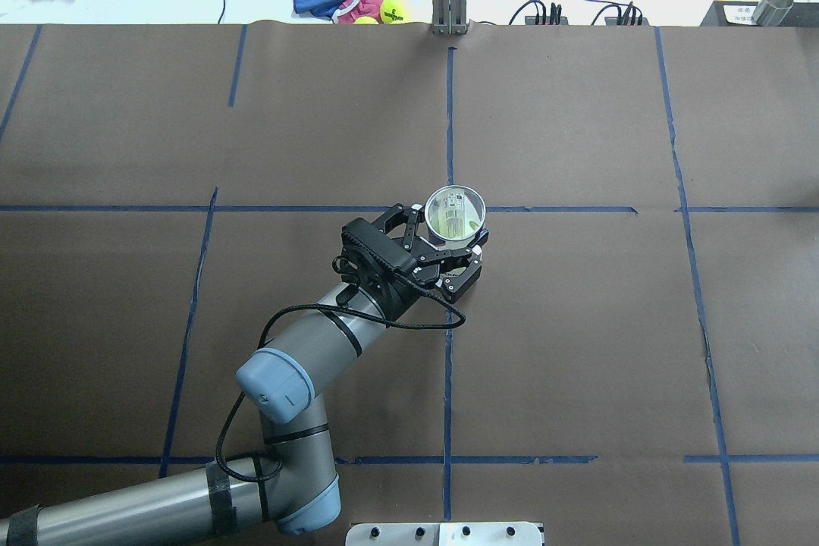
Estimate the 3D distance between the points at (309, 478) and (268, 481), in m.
0.044
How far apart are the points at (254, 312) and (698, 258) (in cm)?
71.6
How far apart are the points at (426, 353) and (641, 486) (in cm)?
36.1
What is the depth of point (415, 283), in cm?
60.7
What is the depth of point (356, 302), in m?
0.566
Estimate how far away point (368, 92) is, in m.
0.980
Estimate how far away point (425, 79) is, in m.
0.992
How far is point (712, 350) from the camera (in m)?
0.816
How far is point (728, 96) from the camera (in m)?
0.983
